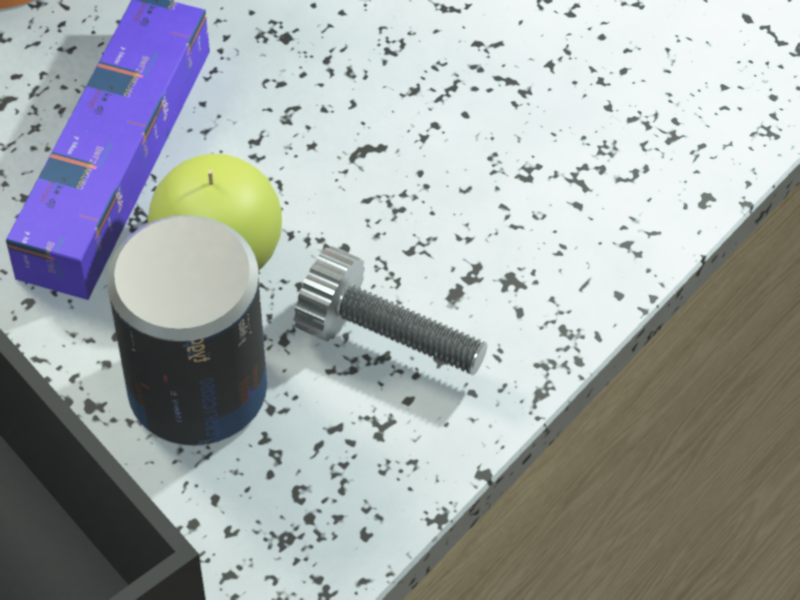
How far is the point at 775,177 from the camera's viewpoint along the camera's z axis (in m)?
1.258

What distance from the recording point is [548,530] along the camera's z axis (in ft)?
6.505

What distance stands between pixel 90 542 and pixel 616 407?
0.997m

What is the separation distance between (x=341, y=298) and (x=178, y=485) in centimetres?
13.0

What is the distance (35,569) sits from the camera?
3.658ft

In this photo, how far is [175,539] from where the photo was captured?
0.994 m

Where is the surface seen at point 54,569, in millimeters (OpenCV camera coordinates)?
(-173, 135, 1115)

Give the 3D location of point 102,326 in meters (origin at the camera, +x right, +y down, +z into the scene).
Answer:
(-0.160, 0.014, 1.199)

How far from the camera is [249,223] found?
1169 mm

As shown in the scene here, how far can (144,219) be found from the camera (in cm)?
123.9

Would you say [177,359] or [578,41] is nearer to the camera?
[177,359]

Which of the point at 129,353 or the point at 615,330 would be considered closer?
the point at 129,353

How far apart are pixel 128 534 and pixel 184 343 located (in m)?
0.096

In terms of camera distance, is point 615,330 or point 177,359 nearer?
point 177,359

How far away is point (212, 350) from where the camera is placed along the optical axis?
3.553 ft

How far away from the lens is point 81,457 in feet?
3.398

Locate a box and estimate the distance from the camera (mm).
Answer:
[109,147], 1218 mm

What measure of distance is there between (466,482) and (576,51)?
0.298 meters
